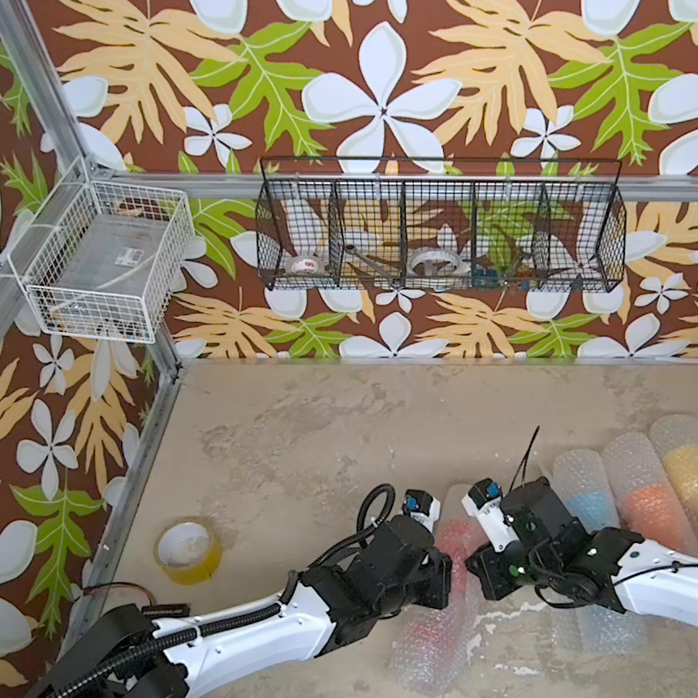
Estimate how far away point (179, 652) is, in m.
0.465
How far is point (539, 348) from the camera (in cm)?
125.3
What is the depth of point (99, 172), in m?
0.935
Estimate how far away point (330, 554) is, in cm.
69.4
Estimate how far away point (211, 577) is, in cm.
93.2
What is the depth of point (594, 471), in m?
0.965
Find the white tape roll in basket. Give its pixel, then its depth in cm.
(425, 262), 98.7 cm
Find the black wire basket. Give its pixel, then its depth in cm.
(362, 222), 101.9 cm
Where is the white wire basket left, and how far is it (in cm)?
(97, 260), 87.0 cm
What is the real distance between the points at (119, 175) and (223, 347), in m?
0.388
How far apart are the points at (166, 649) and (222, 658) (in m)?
0.048
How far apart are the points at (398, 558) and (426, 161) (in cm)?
62.5
